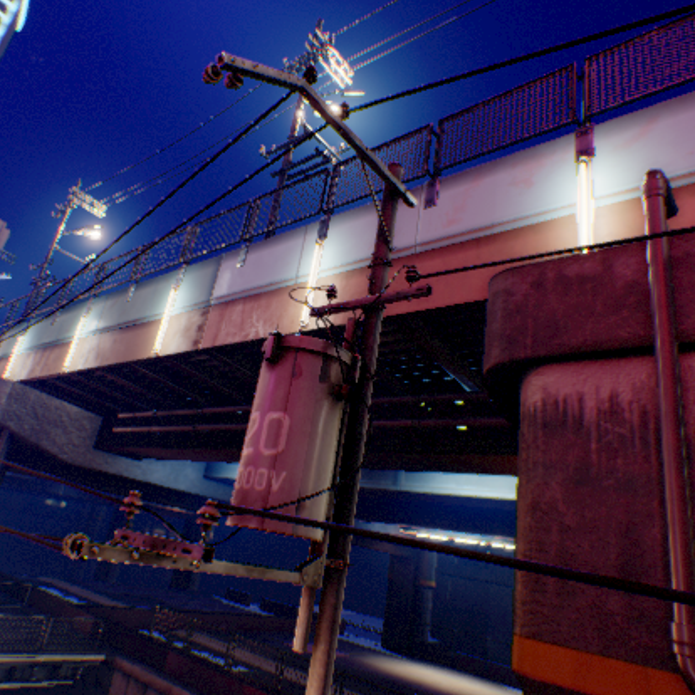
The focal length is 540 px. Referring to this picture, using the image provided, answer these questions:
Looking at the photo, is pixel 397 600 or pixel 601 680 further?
pixel 397 600

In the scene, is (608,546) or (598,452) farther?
(598,452)

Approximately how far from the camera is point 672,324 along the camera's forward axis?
5.41 meters

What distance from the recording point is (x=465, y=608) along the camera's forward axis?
47.3 metres

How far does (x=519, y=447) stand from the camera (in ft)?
20.5

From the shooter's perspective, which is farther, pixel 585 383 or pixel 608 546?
pixel 585 383

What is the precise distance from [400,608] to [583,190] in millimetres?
37364

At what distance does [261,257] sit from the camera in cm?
1202

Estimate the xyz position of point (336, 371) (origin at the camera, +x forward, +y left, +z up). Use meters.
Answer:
(4.69, 0.11, -0.20)

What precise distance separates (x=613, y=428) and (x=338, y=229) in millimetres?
6676

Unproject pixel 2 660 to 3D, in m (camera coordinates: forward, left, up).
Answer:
(19.91, 13.01, -11.74)

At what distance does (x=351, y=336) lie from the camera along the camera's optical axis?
574cm

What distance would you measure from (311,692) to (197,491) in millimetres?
20777

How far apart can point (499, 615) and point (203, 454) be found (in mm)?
37517

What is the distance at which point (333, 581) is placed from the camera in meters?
4.87

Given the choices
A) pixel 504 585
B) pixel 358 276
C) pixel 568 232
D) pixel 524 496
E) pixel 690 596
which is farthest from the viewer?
pixel 504 585

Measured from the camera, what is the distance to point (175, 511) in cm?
5377

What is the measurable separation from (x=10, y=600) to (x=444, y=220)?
1301 inches

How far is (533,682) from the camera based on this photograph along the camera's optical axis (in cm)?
526

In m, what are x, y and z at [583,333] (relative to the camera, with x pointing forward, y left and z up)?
(6.07, -2.58, 0.17)

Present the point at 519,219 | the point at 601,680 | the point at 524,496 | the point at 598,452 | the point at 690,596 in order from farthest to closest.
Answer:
the point at 519,219
the point at 524,496
the point at 598,452
the point at 601,680
the point at 690,596

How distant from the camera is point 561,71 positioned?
855 cm

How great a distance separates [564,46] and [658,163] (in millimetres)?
3978
